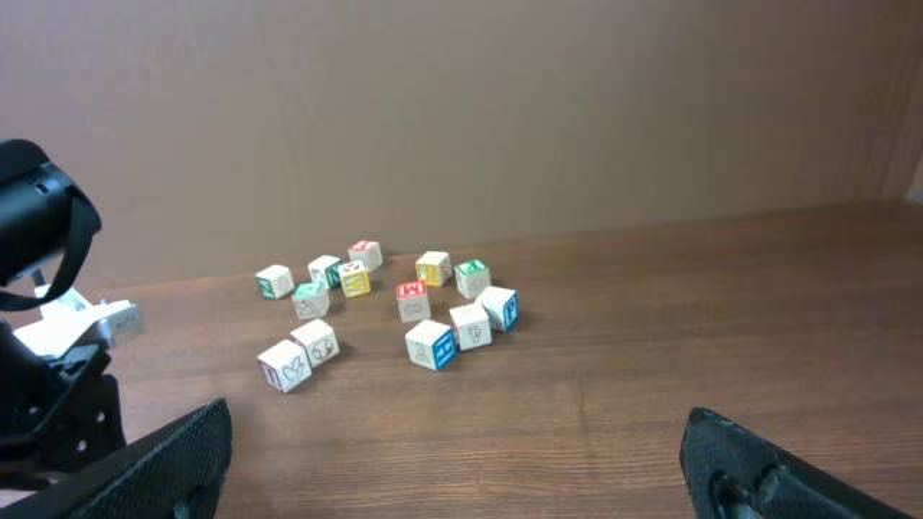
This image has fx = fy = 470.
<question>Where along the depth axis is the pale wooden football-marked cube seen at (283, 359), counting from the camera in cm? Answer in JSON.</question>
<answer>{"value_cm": 40.6}</answer>
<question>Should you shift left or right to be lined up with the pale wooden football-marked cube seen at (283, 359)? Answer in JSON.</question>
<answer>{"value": "left"}</answer>
